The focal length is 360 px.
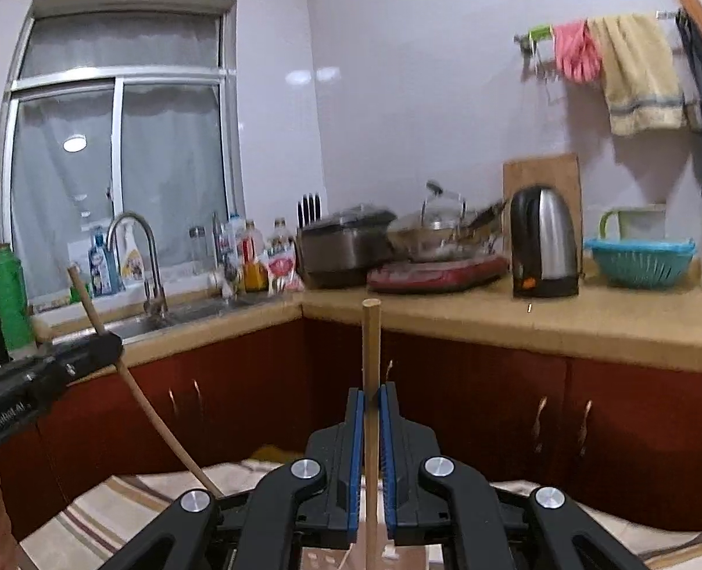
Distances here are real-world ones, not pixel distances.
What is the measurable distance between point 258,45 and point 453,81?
1.024 m

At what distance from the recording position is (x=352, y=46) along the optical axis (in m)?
1.430

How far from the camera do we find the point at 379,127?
141.3 cm

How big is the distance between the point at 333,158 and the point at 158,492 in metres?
1.567

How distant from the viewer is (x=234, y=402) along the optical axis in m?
0.856

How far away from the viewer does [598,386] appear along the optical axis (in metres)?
0.418

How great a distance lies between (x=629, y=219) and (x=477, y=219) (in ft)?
1.224

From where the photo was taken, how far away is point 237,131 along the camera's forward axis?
1.452 meters

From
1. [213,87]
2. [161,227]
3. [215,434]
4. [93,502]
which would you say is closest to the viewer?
[93,502]

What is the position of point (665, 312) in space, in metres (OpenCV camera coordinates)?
(0.522, 0.036, 0.420)

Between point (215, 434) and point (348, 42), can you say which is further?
point (348, 42)

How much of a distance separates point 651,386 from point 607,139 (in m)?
0.752

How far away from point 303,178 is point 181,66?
86.1 cm

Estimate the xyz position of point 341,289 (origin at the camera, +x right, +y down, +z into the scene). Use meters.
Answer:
(-0.029, 0.014, 1.074)

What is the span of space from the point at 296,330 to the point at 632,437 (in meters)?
0.847

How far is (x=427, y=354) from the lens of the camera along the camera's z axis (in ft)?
2.204

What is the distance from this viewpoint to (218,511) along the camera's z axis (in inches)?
2.53

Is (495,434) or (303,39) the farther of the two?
(303,39)

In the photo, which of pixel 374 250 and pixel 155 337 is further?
pixel 374 250

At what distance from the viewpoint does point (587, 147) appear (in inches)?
31.88

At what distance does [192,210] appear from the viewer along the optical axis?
4.904ft

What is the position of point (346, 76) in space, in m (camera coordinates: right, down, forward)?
(-0.036, -0.999, 1.503)

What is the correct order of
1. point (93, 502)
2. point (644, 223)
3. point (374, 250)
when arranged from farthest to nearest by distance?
point (374, 250) > point (644, 223) > point (93, 502)
